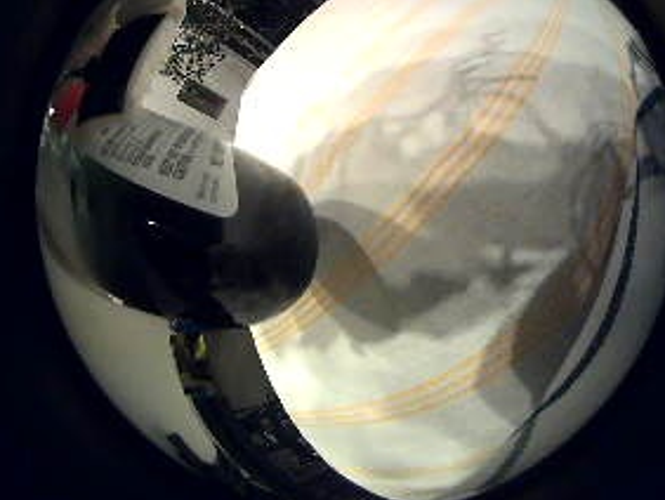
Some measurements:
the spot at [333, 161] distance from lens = 99 millimeters
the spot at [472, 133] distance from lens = 47 millimeters
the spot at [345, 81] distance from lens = 100 millimeters
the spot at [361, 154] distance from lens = 85 millimeters
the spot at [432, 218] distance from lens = 61 millimeters
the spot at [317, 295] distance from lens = 101 millimeters
